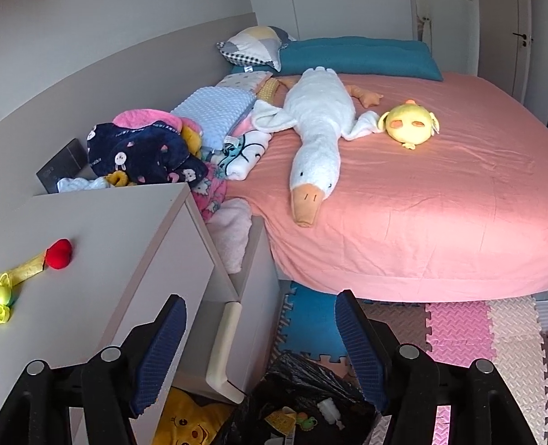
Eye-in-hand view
1. What's the depth to the white goose plush seen at (317, 135)?
32.0 inches
2. What's the depth to the yellow star plush seen at (188, 440)?
24.2 inches
3. What's the depth to the pink sheet seen at (442, 204)?
26.9 inches
4. What's the depth to the yellow chick plush seen at (410, 124)?
33.3 inches
5. What's the depth to the surface at (70, 275)?
11.4 inches
6. What's the depth to the surface at (265, 335)?
33.6 inches
7. Depth of the surface at (220, 377) from the viewer?
19.1 inches
8. How far away does the surface at (98, 233) sit from the point where this was shot?
13.5 inches
